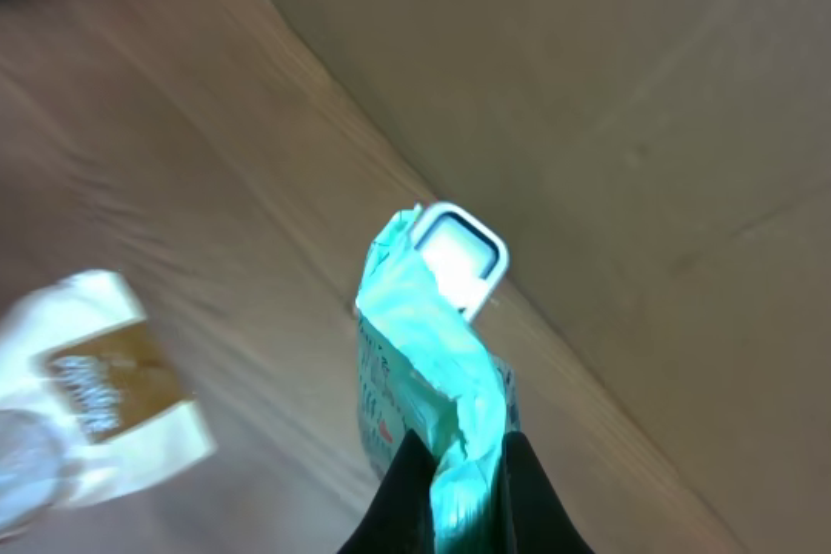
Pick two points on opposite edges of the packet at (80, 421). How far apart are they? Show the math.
Actual size ≈ 14.7 cm
Edges: (35, 292), (107, 498)
Size in the image = √((107 - 35)² + (498 - 292)²) = 218 px
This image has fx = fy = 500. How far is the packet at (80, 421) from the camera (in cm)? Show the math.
Distance = focal length · actual size / size in the image = 500 · 14.7 / 218 = 33.7 cm
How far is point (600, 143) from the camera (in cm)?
41.4
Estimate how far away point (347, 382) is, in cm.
43.7
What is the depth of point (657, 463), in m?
0.548
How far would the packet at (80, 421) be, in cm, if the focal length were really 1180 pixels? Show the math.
Distance = focal length · actual size / size in the image = 1180 · 14.7 / 218 = 79.6 cm
